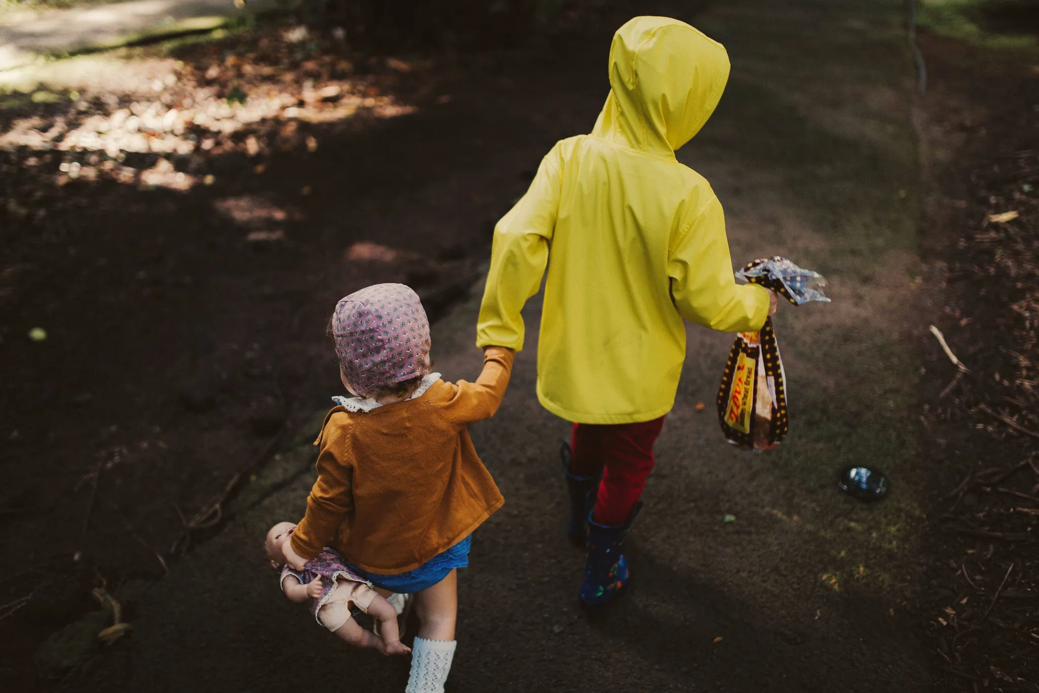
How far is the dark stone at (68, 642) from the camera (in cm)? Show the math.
Endpoints: (37, 664), (110, 619)
Actual span: about 29.2 cm
Apparent span = sqrt((110 - 37)^2 + (664 - 619)^2) = 86 px
Focal length: about 710 px
Depth = focal length * actual span / apparent span = 710 * 29.2 / 86 = 241.1 cm
